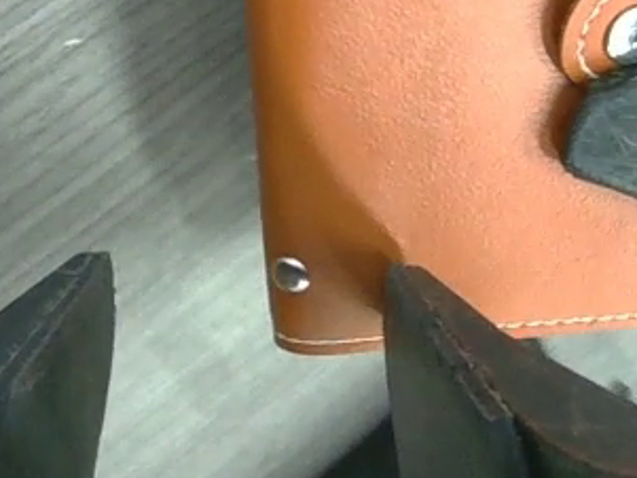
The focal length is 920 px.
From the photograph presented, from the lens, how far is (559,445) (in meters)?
0.074

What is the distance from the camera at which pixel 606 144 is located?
14.6 centimetres

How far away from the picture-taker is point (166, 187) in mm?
175

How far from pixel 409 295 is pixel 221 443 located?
0.302 feet

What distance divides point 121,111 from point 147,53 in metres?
0.012

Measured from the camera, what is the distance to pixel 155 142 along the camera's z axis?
0.558ft

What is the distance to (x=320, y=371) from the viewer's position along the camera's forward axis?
207 millimetres

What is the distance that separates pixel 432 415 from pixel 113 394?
3.87 inches

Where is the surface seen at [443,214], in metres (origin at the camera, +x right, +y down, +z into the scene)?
(0.020, -0.004, 0.153)

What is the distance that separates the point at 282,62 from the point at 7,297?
0.230ft

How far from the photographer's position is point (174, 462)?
0.199 metres

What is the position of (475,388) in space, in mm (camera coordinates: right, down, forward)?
(15, 14, 92)

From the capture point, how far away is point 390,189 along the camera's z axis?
0.151m

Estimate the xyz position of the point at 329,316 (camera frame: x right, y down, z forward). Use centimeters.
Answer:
(0.1, 1.3, 15.9)

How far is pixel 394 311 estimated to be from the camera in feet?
0.433

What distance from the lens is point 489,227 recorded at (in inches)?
6.05

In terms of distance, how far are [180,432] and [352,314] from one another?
5.9 centimetres
